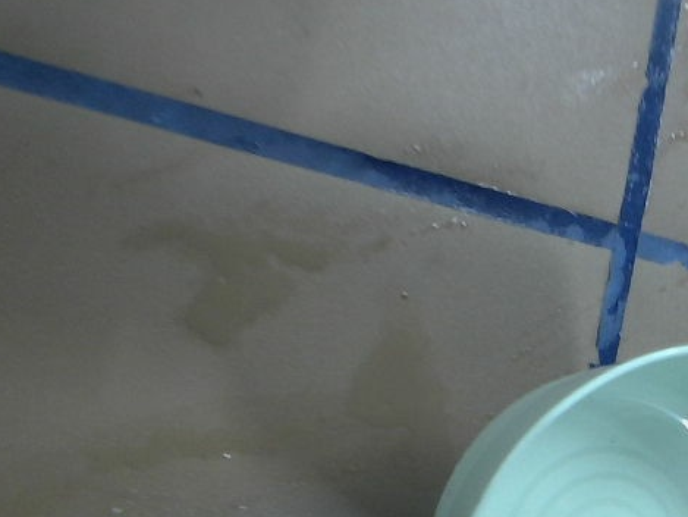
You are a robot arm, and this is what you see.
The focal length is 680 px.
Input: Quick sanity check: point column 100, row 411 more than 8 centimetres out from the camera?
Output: Yes
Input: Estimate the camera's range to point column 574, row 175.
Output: 23.6 centimetres
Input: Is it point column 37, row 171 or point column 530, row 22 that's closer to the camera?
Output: Point column 37, row 171
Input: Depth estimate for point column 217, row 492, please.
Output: 20.9 centimetres
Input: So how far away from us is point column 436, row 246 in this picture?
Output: 22.5 centimetres
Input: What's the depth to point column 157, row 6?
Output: 20.6 centimetres
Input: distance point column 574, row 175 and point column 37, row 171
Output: 17.2 centimetres
